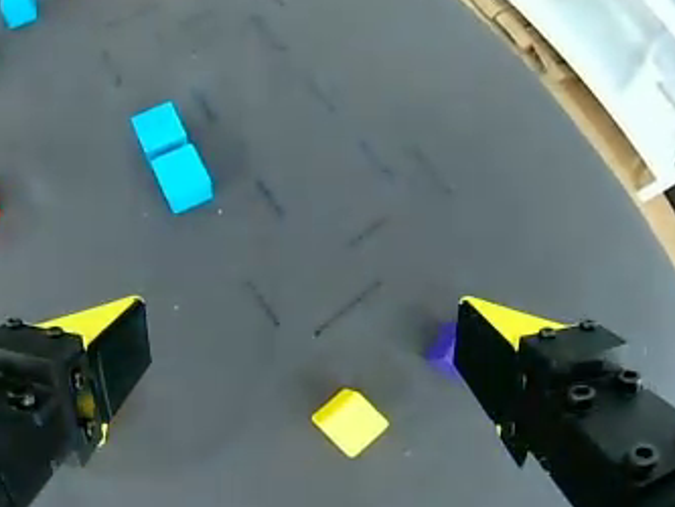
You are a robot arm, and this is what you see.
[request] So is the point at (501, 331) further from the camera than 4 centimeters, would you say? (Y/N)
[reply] Y
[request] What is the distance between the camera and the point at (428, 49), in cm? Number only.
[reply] 35.3
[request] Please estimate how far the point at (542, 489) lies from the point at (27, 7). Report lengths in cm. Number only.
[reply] 59.3
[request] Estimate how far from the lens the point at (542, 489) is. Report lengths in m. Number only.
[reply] 0.274
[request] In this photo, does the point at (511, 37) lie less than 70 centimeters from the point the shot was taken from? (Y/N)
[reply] N
